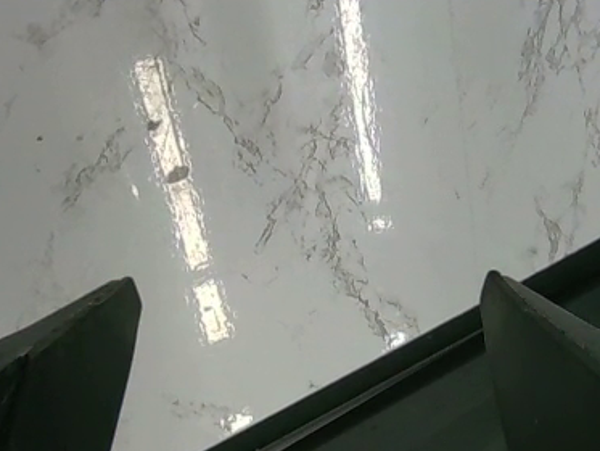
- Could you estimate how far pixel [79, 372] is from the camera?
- About 0.113m.
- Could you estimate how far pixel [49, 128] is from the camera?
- About 0.247m.
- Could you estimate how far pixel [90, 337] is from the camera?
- About 0.119m.
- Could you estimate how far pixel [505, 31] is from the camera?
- About 0.358m.
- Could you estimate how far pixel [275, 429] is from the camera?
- About 0.340m.
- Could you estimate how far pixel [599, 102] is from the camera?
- About 0.415m.
